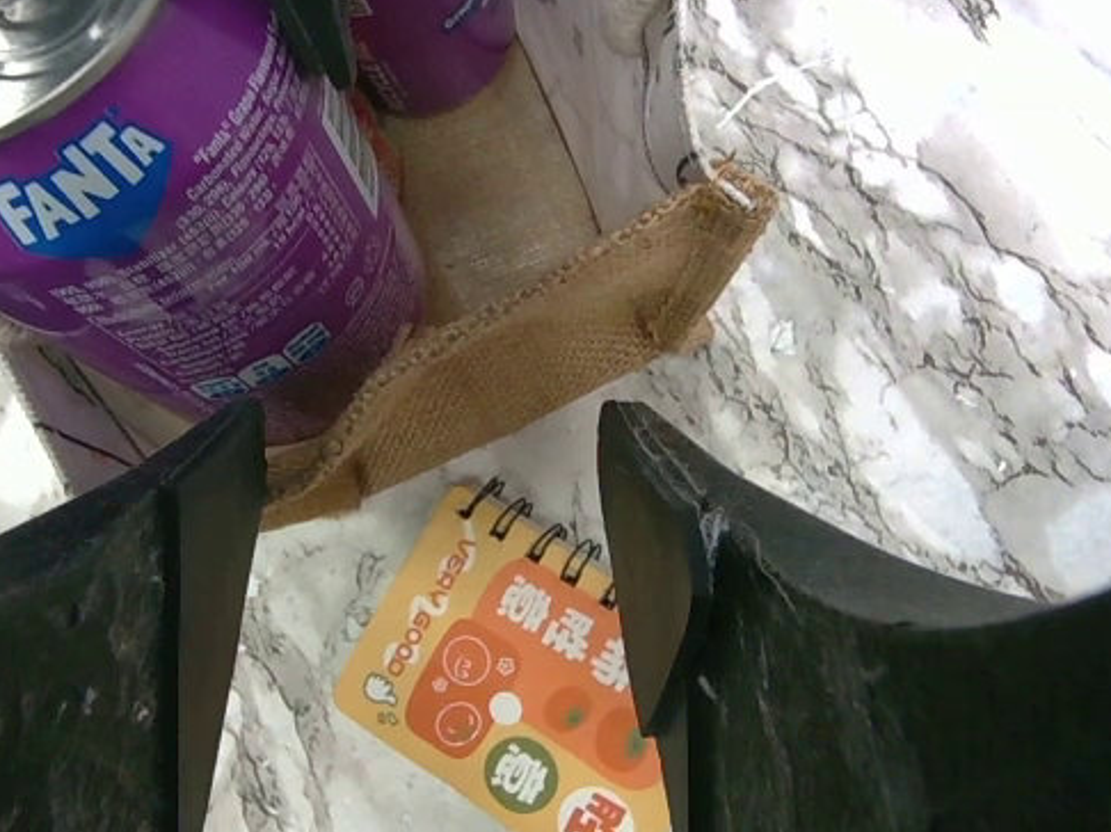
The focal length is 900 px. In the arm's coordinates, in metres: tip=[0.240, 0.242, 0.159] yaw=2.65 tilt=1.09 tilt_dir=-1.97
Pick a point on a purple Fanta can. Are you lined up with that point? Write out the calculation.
Purple Fanta can: pixel (35, 62)
Going straight down, the gripper lands at: (522, 452)
Error right in the picture: about -0.032 m
Error up in the picture: about 0.035 m
Picture right, in the arm's axes = (cos(yaw), sin(yaw)) = (cos(2.65), sin(2.65)) = (-0.882, 0.472)
Picture up, in the arm's axes = (-sin(yaw), cos(yaw)) = (-0.472, -0.882)
Move = error right * picture right + error up * picture up = -0.032 * (-0.882, 0.472) + 0.035 * (-0.472, -0.882) = (0.012, -0.046) m
Goal = tip + move = (0.240, 0.242) + (0.012, -0.046) = (0.252, 0.196) m
Length of the move = sqrt(0.012^2 + (-0.046)^2) = 0.048 m
Lined up (within 0.02 m)? 0.048 >= 0.02, so no
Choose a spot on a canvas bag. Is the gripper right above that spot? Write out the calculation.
Canvas bag: pixel (552, 243)
Going straight down, the gripper lands at: (522, 452)
Error right in the picture: about 0.011 m
Error up in the picture: about 0.068 m
Picture right, in the arm's axes = (cos(yaw), sin(yaw)) = (cos(2.65), sin(2.65)) = (-0.882, 0.472)
Picture up, in the arm's axes = (-sin(yaw), cos(yaw)) = (-0.472, -0.882)
Move = error right * picture right + error up * picture up = 0.011 * (-0.882, 0.472) + 0.068 * (-0.472, -0.882) = (-0.042, -0.055) m
Goal = tip + move = (0.240, 0.242) + (-0.042, -0.055) = (0.198, 0.187) m
Length of the move = sqrt((-0.042)^2 + (-0.055)^2) = 0.069 m
Lined up (within 0.02 m)? 0.069 >= 0.02, so no
